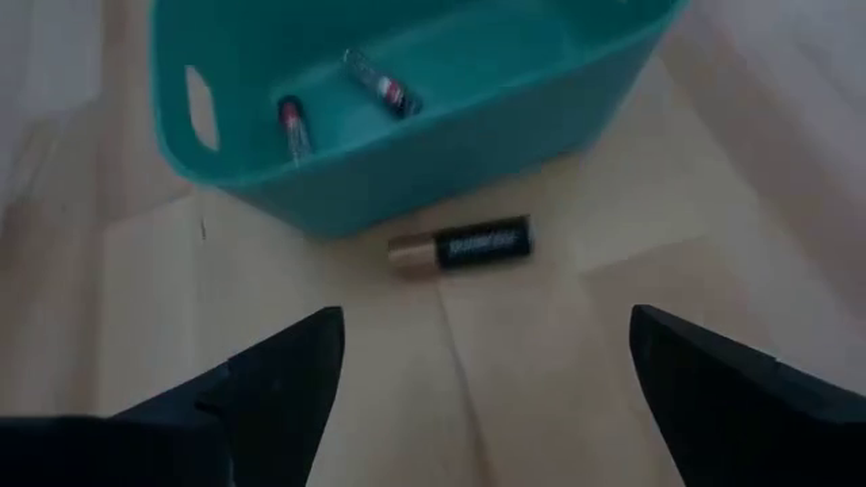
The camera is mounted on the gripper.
end effector lateral offset to the thicker black-and-copper battery at (x=460, y=246) (centimetres):
left 0.3
